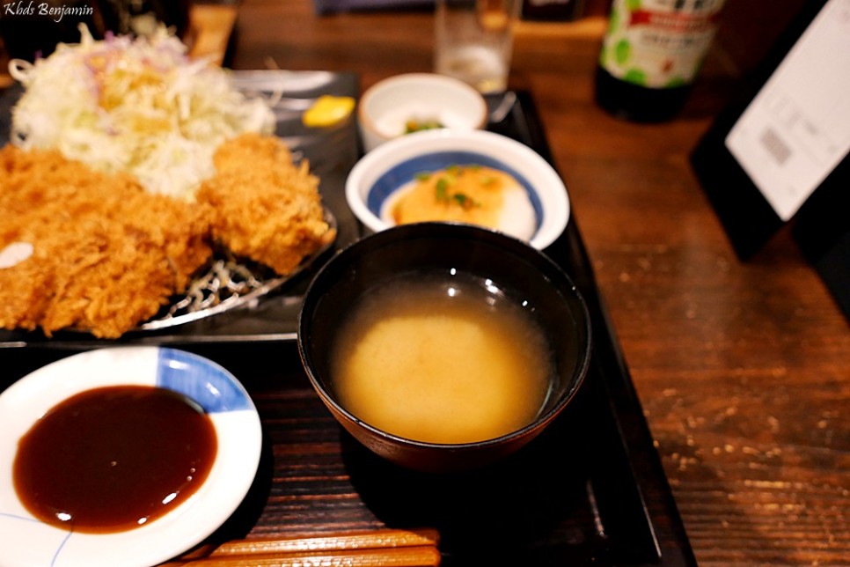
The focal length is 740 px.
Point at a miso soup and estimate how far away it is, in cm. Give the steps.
Pixel: (441, 360)
Endpoints: (332, 351), (553, 371)
Span in pixels = sqrt((553 - 332)**2 + (371 - 351)**2) = 222 px
Physical span ~ 8.4 cm
Depth = focal length * physical span / span in pixels = 740 * 8.4 / 222 = 28.0 cm
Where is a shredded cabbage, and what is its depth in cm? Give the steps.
Pixel: (134, 108)
Endpoints: (23, 95), (271, 129)
Span in pixels = sqrt((271 - 23)**2 + (129 - 95)**2) = 250 px
Physical span ~ 13.3 cm
Depth = focal length * physical span / span in pixels = 740 * 13.3 / 250 = 39.4 cm
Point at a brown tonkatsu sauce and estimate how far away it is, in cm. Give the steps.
Pixel: (113, 458)
Endpoints: (15, 484), (214, 431)
Span in pixels = sqrt((214 - 15)**2 + (484 - 431)**2) = 206 px
Physical span ~ 7.4 cm
Depth = focal length * physical span / span in pixels = 740 * 7.4 / 206 = 26.6 cm
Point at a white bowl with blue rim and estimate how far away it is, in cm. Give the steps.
Pixel: (452, 152)
Endpoints: (352, 168), (565, 187)
Span in pixels = sqrt((565 - 352)**2 + (187 - 168)**2) = 214 px
Physical span ~ 10.5 cm
Depth = focal length * physical span / span in pixels = 740 * 10.5 / 214 = 36.3 cm
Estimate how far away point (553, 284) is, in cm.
28.0
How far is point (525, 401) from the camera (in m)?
0.27
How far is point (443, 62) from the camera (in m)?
0.48
